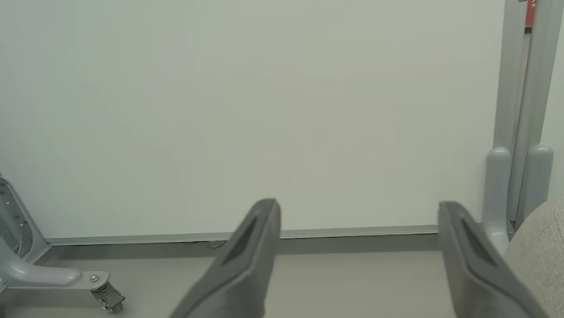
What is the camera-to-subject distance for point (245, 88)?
67.0 cm

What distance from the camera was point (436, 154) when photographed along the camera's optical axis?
64.6 cm

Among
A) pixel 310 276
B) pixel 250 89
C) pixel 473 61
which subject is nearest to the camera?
pixel 473 61

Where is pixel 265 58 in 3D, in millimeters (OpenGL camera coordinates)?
(-23, 157, -638)

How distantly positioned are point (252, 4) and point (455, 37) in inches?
11.93

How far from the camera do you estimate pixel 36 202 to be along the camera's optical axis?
0.885 metres

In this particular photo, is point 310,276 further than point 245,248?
Yes

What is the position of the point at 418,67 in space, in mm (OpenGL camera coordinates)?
(209, 140, -590)

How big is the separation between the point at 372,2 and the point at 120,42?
40.2 centimetres

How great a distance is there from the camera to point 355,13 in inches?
22.77

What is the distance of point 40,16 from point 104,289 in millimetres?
478

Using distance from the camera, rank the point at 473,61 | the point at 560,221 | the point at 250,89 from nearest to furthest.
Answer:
the point at 560,221 → the point at 473,61 → the point at 250,89

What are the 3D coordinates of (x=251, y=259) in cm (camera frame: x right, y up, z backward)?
(-0.6, -2.2, -8.9)

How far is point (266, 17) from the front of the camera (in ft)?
2.003

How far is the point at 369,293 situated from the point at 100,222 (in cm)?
57.3

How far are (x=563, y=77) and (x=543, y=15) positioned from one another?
100 mm

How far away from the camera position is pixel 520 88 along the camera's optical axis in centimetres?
57.5

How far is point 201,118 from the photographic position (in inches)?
28.01

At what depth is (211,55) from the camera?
65.7cm

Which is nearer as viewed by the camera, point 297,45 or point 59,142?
point 297,45

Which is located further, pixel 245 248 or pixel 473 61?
pixel 473 61

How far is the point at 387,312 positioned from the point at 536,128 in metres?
0.393

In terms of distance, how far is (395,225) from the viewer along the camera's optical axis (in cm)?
72.7
